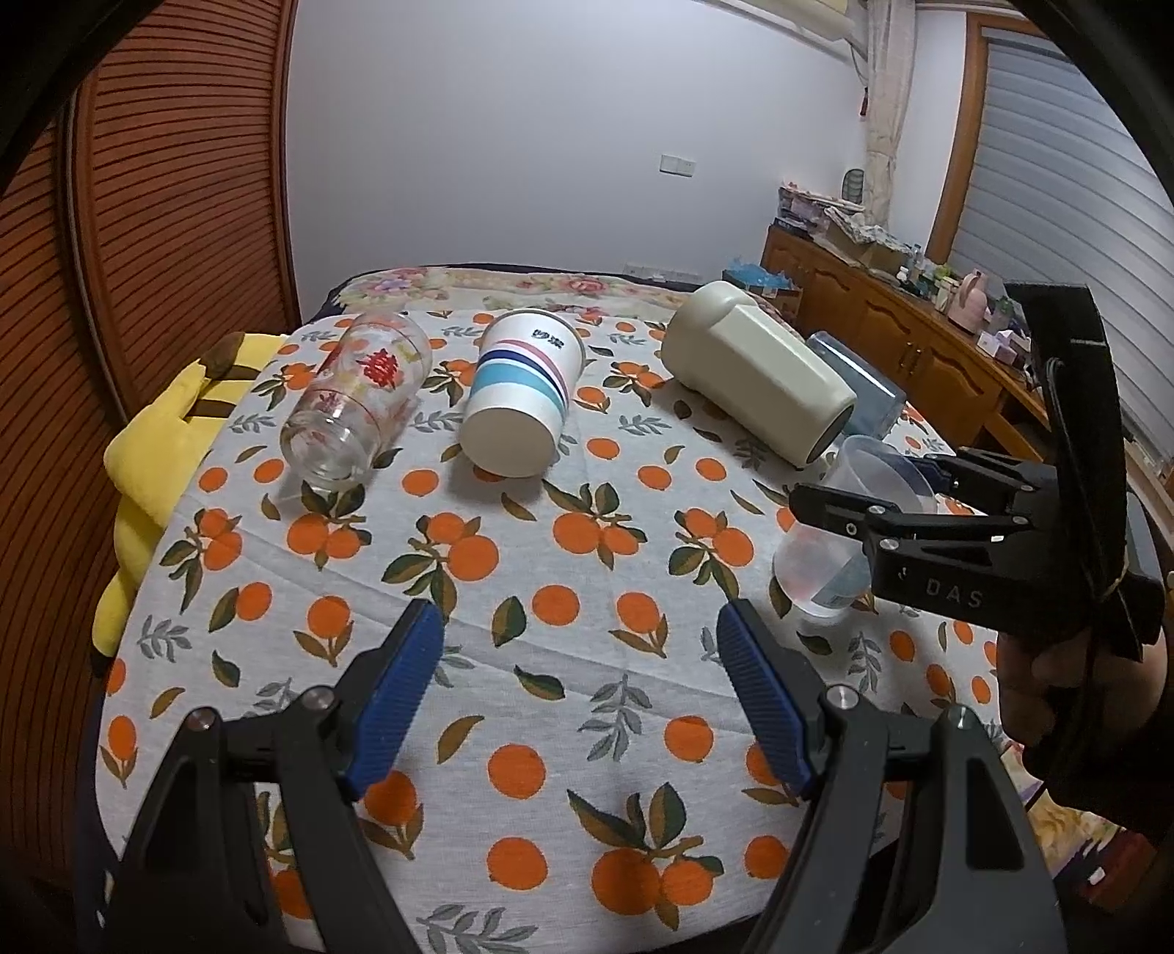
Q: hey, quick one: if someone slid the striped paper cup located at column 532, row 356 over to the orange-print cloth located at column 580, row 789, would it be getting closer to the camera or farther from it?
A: closer
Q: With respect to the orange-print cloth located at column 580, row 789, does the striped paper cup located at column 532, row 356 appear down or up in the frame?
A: up
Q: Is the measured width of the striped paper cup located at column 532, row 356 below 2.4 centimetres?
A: no
